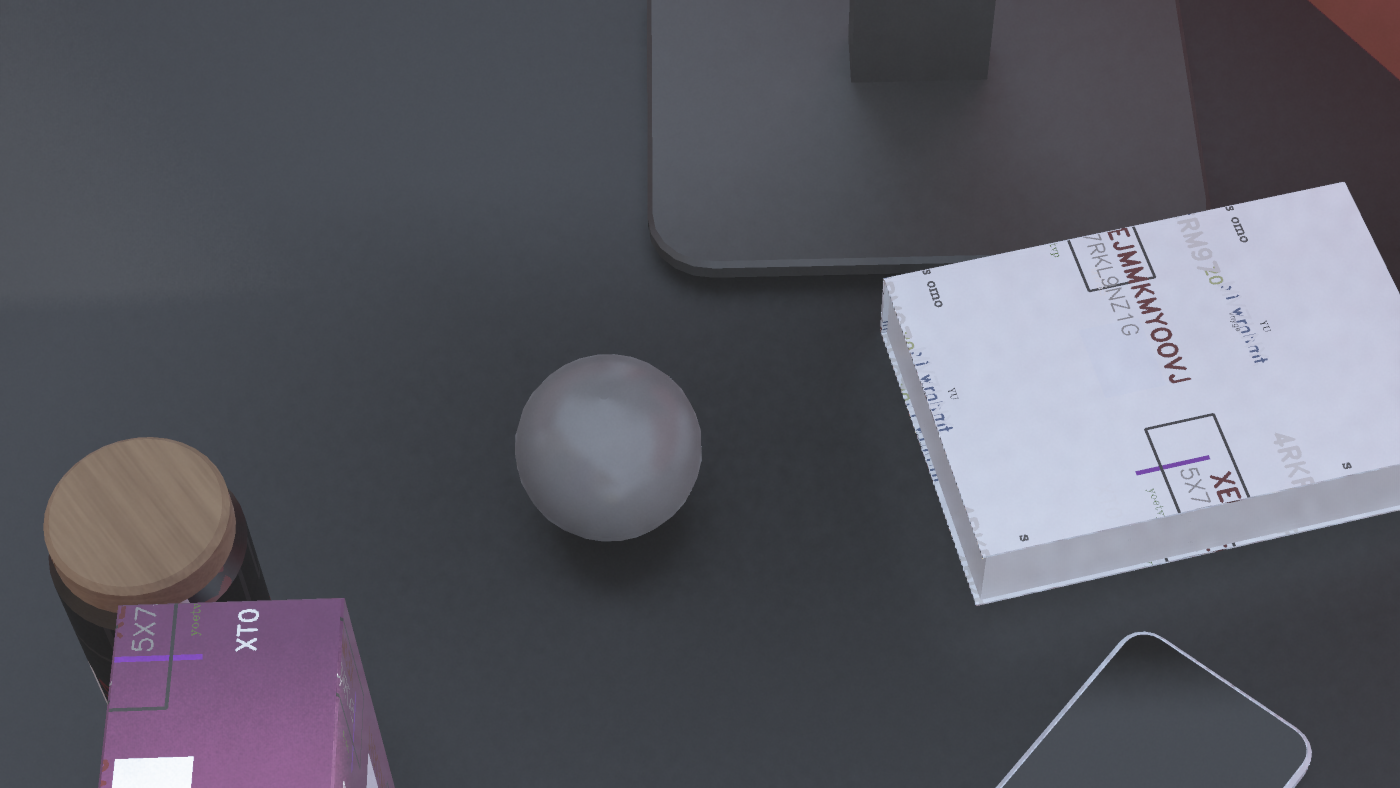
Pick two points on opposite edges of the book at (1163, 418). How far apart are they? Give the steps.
True span: about 12.8 cm
Endpoints: (1121, 228), (1195, 556)
Span in the image = sqrt((1195 - 1121)^2 + (556 - 228)^2) = 336 px
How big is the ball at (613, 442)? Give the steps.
True span: about 6.5 cm
Endpoints: (542, 513), (674, 382)
Span in the image = sqrt((674 - 542)^2 + (513 - 382)^2) = 186 px
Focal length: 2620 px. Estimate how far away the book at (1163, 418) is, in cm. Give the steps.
Depth = focal length * true span / span in the image = 2620 * 12.8 / 336 = 99.8 cm
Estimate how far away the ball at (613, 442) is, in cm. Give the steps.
Depth = focal length * true span / span in the image = 2620 * 6.5 / 186 = 91.6 cm
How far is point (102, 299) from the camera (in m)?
1.02
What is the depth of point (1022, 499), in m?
0.92
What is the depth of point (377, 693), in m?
0.92
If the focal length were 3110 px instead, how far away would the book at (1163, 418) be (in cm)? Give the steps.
Depth = focal length * true span / span in the image = 3110 * 12.8 / 336 = 118.5 cm
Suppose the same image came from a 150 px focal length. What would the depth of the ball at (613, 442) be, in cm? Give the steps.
Depth = focal length * true span / span in the image = 150 * 6.5 / 186 = 5.2 cm
